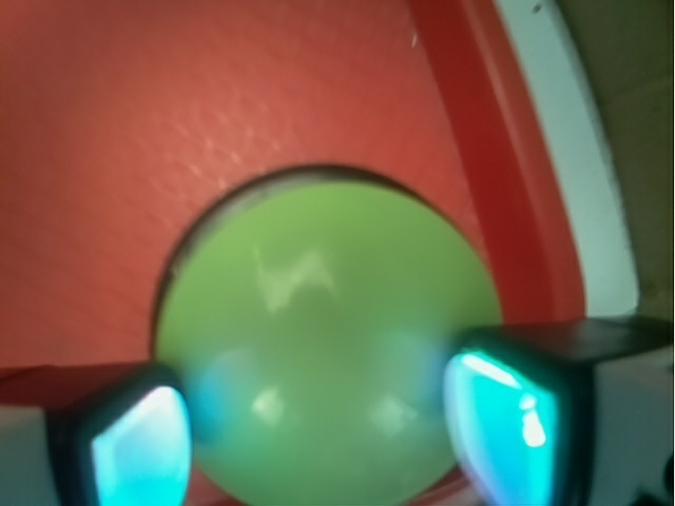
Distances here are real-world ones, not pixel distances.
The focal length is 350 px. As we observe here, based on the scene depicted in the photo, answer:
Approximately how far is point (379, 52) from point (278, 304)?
84mm

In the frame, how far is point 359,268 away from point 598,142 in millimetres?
117

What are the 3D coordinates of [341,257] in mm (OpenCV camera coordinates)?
(4, 0, 66)

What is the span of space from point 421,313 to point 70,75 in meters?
0.11

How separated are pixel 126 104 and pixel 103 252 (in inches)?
1.64

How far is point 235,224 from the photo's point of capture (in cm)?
6.4

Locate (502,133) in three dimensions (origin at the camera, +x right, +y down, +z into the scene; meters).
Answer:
(0.049, -0.034, 0.092)

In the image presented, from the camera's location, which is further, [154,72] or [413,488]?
[154,72]

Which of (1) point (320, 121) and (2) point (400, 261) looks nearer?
(2) point (400, 261)

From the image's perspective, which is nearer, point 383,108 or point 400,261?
point 400,261

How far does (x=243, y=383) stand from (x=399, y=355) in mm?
30

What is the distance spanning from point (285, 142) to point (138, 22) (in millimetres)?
55

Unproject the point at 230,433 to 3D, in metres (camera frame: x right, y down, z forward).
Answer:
(-0.017, 0.034, 0.065)

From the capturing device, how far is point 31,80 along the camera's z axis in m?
0.09

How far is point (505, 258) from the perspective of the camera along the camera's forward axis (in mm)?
103

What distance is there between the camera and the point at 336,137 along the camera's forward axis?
101 mm

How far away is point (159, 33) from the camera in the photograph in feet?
0.31

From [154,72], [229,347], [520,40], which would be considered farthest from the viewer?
[520,40]

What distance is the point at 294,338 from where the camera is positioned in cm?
6.5

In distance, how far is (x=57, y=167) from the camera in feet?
0.30

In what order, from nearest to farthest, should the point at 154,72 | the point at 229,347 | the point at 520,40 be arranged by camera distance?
the point at 229,347 → the point at 154,72 → the point at 520,40

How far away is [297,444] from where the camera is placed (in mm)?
66

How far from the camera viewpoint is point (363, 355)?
6.7 cm
